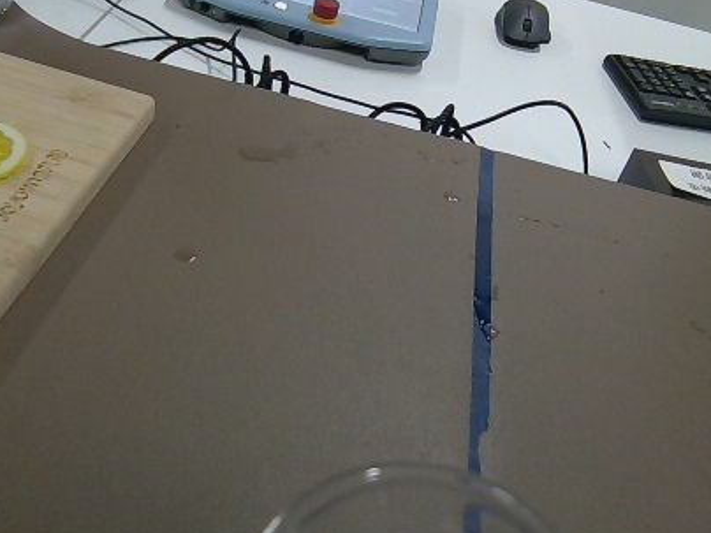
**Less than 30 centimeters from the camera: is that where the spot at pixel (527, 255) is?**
no

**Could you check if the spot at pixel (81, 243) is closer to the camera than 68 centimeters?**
yes

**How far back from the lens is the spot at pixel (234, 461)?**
35.9 centimeters

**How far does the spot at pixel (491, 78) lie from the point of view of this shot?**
93.1 centimeters

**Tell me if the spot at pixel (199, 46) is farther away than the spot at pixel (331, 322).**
yes

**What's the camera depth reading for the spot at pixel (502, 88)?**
91.7 centimeters

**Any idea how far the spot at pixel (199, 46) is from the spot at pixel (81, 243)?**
45.7 centimeters

